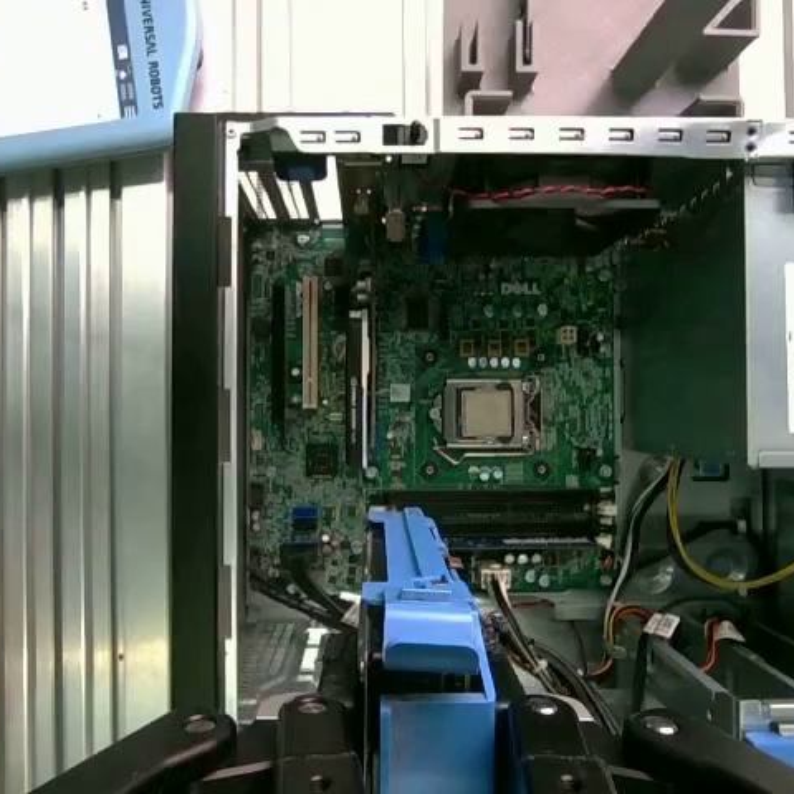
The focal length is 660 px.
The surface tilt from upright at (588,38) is 88°.
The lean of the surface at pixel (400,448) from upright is 88°.
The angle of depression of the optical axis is 87°.
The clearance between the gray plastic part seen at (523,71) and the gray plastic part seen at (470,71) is 2.0 cm.
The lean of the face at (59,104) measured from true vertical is 86°.
